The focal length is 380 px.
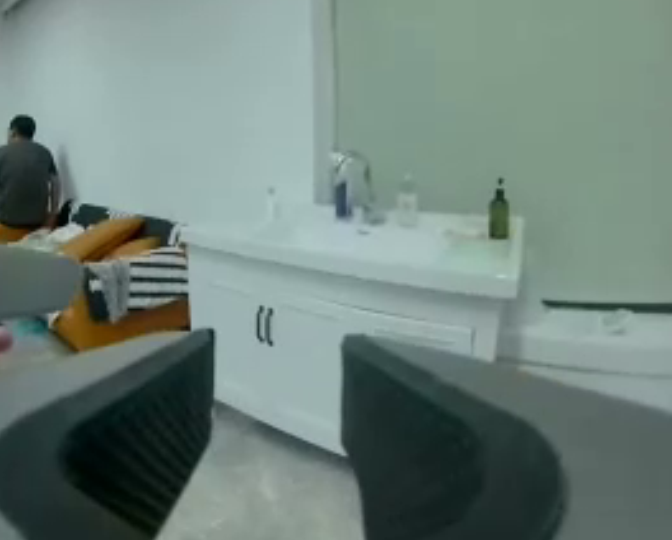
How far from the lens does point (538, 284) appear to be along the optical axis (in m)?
1.44

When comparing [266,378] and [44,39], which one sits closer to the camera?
[266,378]

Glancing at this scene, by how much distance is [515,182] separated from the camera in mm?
1356

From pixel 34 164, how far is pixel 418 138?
2571 mm

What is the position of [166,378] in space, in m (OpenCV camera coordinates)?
(-0.043, 0.030, 0.097)

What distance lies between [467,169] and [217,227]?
0.95 metres

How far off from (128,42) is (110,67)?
258 millimetres

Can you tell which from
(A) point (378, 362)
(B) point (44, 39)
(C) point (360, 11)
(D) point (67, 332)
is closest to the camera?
(A) point (378, 362)

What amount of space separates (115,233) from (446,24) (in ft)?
6.33

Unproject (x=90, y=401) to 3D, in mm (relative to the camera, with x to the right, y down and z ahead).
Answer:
(-49, 30, 73)

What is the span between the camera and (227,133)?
165.8 centimetres

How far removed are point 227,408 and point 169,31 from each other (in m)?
1.91

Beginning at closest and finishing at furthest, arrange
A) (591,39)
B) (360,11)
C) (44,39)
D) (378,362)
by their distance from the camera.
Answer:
1. (378,362)
2. (591,39)
3. (360,11)
4. (44,39)

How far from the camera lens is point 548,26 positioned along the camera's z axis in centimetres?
112.0

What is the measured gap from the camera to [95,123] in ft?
7.21

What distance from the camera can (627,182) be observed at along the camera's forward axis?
1.20 metres

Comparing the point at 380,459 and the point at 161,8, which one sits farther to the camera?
the point at 161,8

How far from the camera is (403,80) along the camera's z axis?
55.19 inches

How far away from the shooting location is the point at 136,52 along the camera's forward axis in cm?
184.8

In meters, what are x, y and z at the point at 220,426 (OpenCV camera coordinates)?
(-0.421, 0.614, 1.464)

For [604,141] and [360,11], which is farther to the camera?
[360,11]

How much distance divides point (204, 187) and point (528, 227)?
1453 mm

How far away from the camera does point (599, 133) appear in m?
1.18
